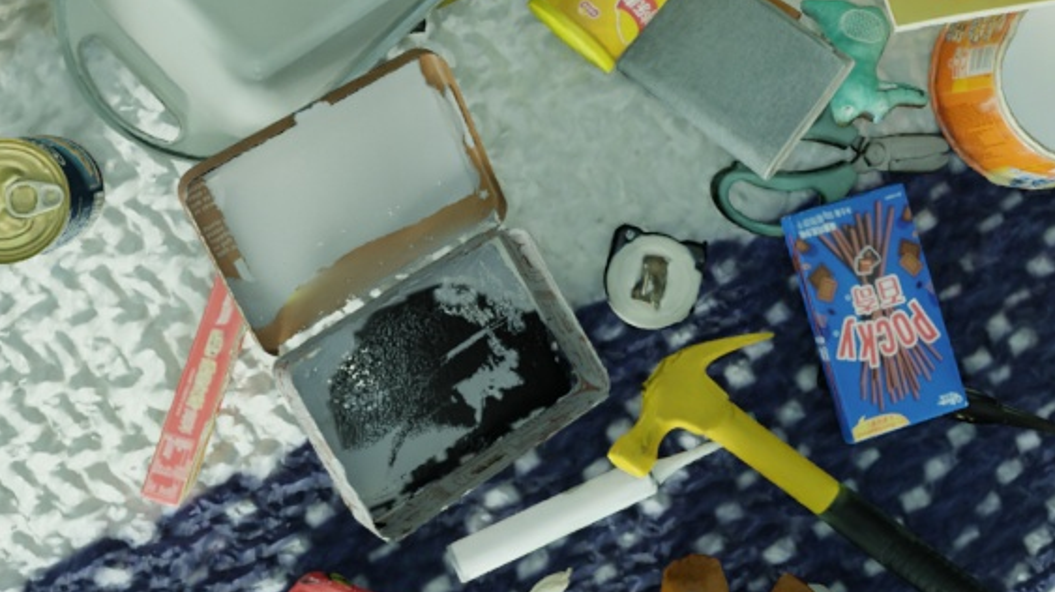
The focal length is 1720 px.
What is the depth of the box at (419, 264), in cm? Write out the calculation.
Edges: (297, 111), (494, 474)
Actual size ≈ 25.6 cm
Apparent size = √((494 - 297)² + (474 - 111)²) = 413 px
Depth = focal length × actual size / apparent size = 1720 × 25.6 / 413 = 106.6 cm
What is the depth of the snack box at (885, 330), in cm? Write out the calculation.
Edges: (840, 201), (908, 425)
Actual size ≈ 15.8 cm
Apparent size = √((908 - 840)² + (425 - 201)²) = 234 px
Depth = focal length × actual size / apparent size = 1720 × 15.8 / 234 = 116.1 cm
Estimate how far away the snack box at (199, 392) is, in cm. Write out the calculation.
Edges: (233, 296), (159, 505)
Actual size ≈ 14.0 cm
Apparent size = √((233 - 159)² + (505 - 296)²) = 222 px
Depth = focal length × actual size / apparent size = 1720 × 14.0 / 222 = 108.5 cm
